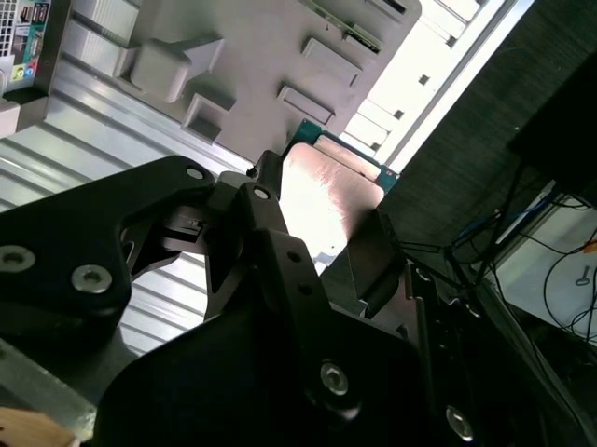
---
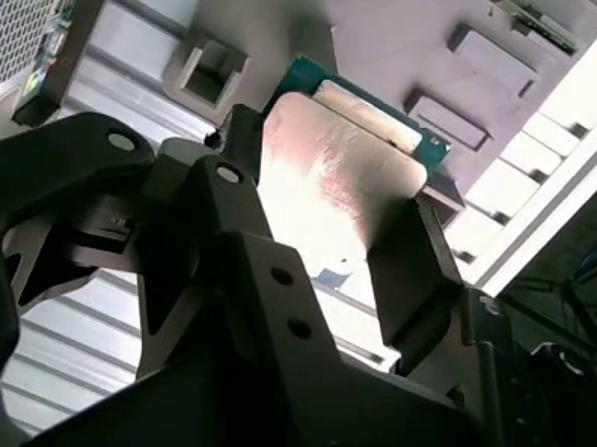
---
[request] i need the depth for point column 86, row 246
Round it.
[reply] Close to 11 centimeters.
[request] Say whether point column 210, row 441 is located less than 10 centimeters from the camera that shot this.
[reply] yes
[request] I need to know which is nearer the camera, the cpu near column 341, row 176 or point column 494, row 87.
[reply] The cpu near column 341, row 176 sits closer.
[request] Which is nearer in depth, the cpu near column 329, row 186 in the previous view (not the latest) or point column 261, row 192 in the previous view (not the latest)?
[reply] Point column 261, row 192 in the previous view (not the latest).
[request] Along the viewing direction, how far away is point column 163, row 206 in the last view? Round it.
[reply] It's roughly 11 centimeters from the lens.
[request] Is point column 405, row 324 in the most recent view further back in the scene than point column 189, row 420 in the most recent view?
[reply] yes
